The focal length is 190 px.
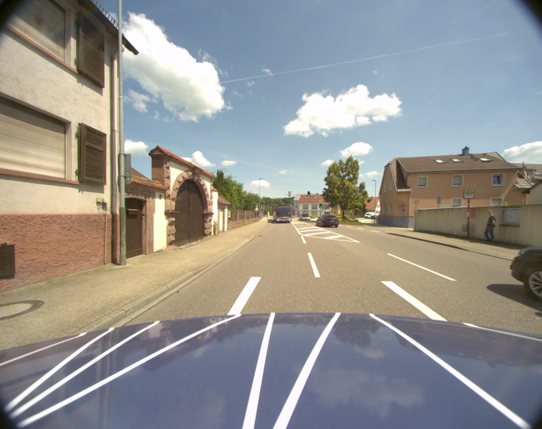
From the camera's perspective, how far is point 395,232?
1709 cm

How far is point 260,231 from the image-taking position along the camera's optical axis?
56.4 feet

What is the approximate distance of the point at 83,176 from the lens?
474cm

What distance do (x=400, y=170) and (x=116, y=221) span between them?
101 ft

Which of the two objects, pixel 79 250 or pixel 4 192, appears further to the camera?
pixel 79 250

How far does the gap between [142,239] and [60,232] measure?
106 inches

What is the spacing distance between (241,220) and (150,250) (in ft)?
46.2

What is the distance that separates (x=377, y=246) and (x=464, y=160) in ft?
85.0

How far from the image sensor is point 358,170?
31.6 metres

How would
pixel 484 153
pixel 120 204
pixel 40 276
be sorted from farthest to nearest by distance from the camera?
pixel 484 153
pixel 120 204
pixel 40 276

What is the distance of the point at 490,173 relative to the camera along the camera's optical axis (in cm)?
2193

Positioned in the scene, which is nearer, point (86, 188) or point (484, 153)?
point (86, 188)

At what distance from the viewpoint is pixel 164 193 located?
25.3ft

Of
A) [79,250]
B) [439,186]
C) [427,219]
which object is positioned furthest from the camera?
[439,186]

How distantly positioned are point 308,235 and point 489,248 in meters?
9.21

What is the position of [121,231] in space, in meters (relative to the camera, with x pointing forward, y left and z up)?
(5.27, 4.07, -0.46)

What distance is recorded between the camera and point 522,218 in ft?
29.1

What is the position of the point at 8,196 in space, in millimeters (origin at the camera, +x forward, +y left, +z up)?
(3580, 4809, 326)

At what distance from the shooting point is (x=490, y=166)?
2232 cm

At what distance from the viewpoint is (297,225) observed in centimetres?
2430

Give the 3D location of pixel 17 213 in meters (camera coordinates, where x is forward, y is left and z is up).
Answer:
(3.71, 4.82, 0.01)

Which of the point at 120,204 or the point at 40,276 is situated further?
the point at 120,204

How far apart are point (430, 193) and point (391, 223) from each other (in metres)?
5.60
